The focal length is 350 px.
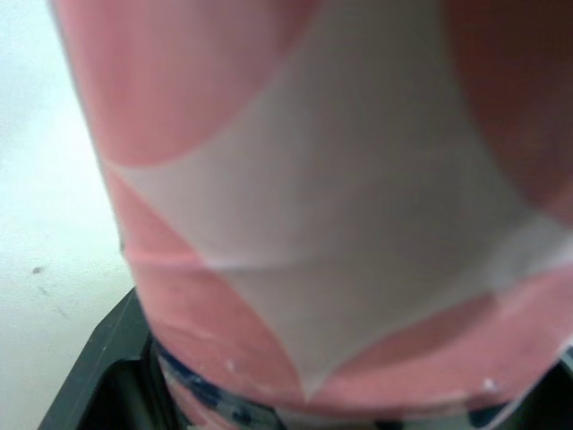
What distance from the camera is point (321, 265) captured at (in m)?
0.090

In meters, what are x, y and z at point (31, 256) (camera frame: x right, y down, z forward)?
(-0.073, 0.012, 0.099)

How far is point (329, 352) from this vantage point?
0.077 meters

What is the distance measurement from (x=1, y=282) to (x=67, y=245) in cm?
1.8

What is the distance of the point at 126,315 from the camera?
0.073 metres

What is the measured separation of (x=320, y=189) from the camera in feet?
0.330

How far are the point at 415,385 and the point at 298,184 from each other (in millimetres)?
58

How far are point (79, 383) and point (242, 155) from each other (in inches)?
2.58

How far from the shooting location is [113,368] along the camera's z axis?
63 millimetres

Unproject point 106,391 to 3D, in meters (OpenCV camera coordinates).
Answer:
(-0.031, 0.030, 0.060)

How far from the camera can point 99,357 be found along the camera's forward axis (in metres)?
0.064

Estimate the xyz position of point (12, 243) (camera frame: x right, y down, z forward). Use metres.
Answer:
(-0.078, 0.008, 0.099)

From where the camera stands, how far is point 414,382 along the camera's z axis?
0.061m

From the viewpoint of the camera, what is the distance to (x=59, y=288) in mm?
96

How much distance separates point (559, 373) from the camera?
0.197 feet

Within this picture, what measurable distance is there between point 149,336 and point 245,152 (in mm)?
55

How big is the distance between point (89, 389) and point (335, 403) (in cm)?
4.1
